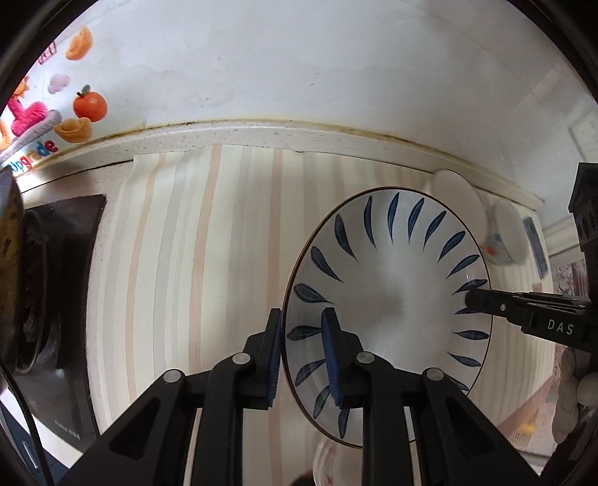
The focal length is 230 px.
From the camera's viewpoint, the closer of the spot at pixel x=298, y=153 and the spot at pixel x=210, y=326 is the spot at pixel x=210, y=326.
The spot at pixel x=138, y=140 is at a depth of 243 millimeters.
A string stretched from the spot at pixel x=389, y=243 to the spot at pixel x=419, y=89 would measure 225 millimeters.
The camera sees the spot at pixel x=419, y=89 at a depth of 203 millimeters.
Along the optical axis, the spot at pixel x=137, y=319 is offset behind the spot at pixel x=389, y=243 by 49 millimeters.
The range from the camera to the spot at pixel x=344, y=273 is 142 millimeters.
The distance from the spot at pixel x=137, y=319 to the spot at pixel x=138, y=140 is 250 millimeters.
